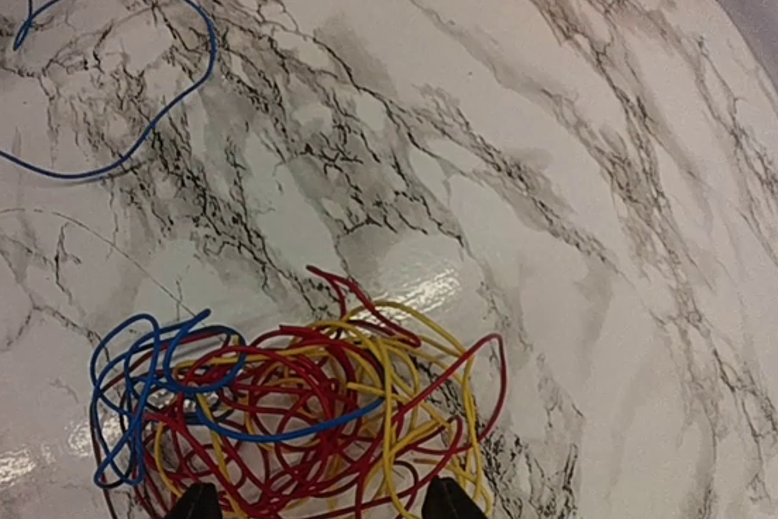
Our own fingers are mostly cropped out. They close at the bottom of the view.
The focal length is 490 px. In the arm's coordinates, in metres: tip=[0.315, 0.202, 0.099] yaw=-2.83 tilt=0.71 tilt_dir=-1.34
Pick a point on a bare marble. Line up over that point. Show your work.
Bare marble: pixel (505, 123)
Going straight down, the gripper lands at: (307, 454)
Offset right in the image ≈ 0.097 m
Offset up in the image ≈ 0.146 m
Image right, in the arm's axes = (cos(yaw), sin(yaw)) = (cos(-2.83), sin(-2.83)) = (-0.952, -0.307)
Image up, in the arm's axes = (-sin(yaw), cos(yaw)) = (0.307, -0.952)
Move = offset right × image right + offset up × image up = 0.097 × (-0.952, -0.307) + 0.146 × (0.307, -0.952) = (-0.048, -0.169) m
Goal = tip + move = (0.315, 0.202) + (-0.048, -0.169) = (0.267, 0.033) m
Distance to move = √((-0.048)² + (-0.169)²) = 0.176 m
Lined up before the move (within 0.02 m)? 0.176 ≥ 0.02, so no
